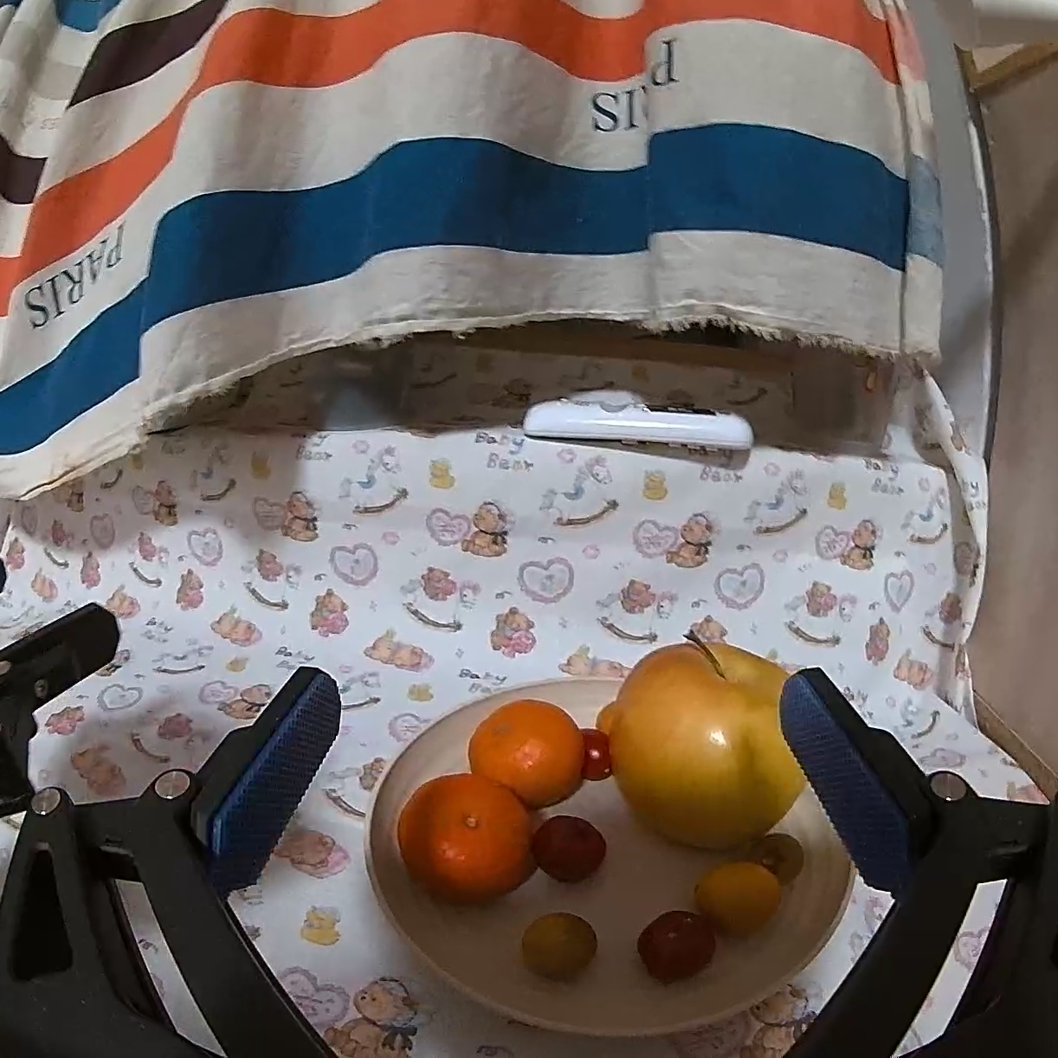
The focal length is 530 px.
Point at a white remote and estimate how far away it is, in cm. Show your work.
Pixel: (638, 427)
Edge pixels: (527, 411), (751, 427)
Size in pixels = √((751 − 527)² + (427 − 411)²) = 225 px
Real size ≈ 13.7 cm
Distance = focal length × real size ÷ size in pixels = 530 × 13.7 ÷ 225 = 32.3 cm
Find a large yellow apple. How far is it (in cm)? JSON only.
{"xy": [700, 747], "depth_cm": 17.2}
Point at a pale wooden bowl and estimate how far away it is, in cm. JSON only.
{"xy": [457, 945], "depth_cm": 13.9}
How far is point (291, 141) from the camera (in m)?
0.234
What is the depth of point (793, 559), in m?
0.344
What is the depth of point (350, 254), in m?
0.263
